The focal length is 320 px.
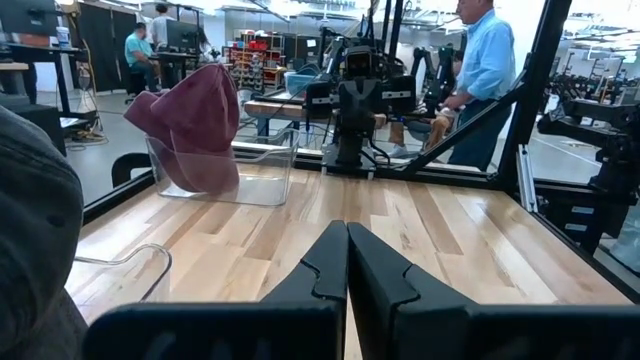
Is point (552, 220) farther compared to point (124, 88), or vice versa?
point (124, 88)

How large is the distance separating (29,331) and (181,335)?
207mm

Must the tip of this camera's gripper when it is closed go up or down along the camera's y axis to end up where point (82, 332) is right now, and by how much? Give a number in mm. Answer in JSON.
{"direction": "down", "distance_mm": 84}

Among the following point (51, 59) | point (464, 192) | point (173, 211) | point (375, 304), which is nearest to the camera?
point (375, 304)

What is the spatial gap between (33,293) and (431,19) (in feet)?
14.180

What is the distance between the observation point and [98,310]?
1.034 ft

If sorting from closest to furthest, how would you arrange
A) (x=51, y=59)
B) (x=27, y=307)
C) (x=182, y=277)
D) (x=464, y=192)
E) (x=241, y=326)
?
(x=241, y=326) < (x=27, y=307) < (x=182, y=277) < (x=464, y=192) < (x=51, y=59)

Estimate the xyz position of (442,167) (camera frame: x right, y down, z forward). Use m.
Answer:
(0.300, -0.040, 0.809)

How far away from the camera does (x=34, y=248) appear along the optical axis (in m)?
0.172

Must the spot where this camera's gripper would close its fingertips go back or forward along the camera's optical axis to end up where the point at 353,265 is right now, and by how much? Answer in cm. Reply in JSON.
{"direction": "back", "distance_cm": 2.4}

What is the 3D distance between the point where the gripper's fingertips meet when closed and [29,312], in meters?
0.181

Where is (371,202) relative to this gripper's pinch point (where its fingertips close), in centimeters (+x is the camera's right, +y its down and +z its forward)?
(8.4, 1.8, 51.6)

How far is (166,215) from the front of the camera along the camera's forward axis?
20.10 inches

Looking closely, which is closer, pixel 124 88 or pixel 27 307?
pixel 27 307

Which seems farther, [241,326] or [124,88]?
[124,88]

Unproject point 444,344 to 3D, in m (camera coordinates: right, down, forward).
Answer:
(0.015, 0.020, 0.041)

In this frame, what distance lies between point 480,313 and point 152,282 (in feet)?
1.310

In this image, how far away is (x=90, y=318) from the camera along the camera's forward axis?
305 mm

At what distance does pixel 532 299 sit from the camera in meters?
0.386

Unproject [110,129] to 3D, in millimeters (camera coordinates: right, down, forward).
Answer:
(-2772, -705, 4201)

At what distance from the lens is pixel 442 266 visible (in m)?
0.438

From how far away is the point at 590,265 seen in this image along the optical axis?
46.9 cm

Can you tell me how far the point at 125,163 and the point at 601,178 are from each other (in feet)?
3.427

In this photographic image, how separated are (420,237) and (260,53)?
397.4cm

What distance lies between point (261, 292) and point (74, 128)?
4.304 m

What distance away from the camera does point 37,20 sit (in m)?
3.369

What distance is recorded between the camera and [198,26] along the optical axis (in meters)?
4.218
